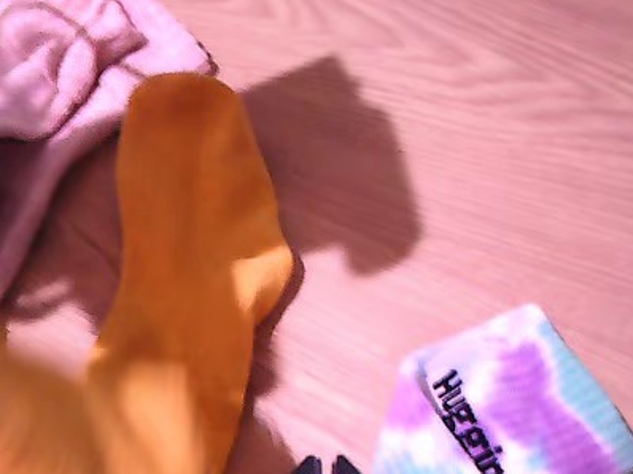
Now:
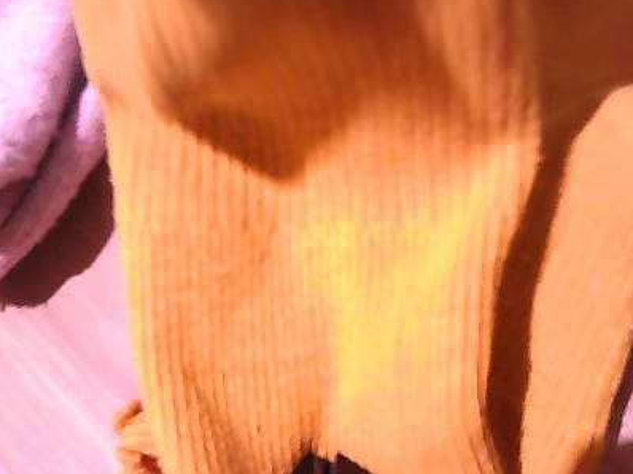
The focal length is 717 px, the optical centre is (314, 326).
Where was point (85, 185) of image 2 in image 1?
out of view
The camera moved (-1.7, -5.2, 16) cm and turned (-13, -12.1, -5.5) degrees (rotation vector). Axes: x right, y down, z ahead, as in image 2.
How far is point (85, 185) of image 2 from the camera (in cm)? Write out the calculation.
Same point in image 1: out of view, so can't triangulate
Estimated depth ≈ 17.5 cm
